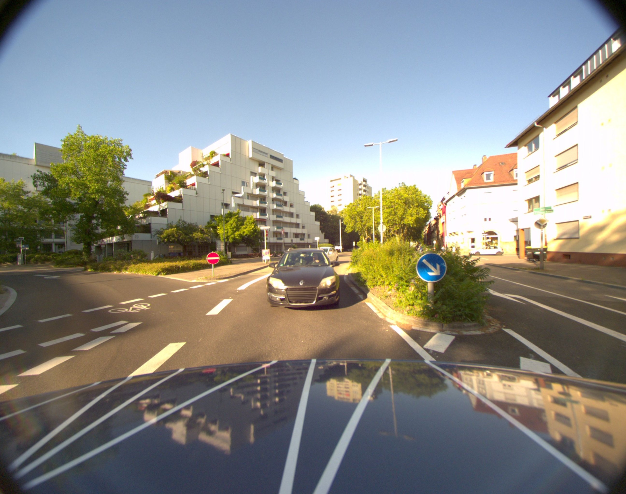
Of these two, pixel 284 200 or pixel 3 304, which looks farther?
pixel 284 200

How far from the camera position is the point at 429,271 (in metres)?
4.40

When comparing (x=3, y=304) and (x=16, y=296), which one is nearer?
(x=3, y=304)

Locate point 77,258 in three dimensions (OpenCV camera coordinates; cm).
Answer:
(-2945, 118, 2738)

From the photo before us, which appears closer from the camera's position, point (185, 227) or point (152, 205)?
point (185, 227)

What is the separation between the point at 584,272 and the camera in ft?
40.7

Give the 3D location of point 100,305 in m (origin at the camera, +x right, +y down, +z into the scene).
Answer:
(-6.58, 1.73, 6.75)

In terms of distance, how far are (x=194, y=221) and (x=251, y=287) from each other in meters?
37.3

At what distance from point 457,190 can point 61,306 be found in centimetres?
5433

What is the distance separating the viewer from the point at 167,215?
3700cm

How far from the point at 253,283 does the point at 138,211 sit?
40.9 metres

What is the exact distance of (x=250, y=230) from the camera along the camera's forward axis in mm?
36934

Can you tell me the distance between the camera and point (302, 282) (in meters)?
5.23

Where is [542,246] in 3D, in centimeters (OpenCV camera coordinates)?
(2042, -28, 1971)

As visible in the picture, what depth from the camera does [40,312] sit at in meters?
6.23

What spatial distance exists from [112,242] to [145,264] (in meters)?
34.7

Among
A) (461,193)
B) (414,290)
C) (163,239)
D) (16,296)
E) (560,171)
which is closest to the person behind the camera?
(414,290)

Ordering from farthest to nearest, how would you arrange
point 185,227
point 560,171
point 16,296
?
1. point 185,227
2. point 560,171
3. point 16,296

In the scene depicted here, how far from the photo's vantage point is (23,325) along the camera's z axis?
5114 mm

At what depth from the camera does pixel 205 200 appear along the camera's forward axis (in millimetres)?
41903

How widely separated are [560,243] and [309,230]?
5359 centimetres

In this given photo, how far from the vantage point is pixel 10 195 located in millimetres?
40351

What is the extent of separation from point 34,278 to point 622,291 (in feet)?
100
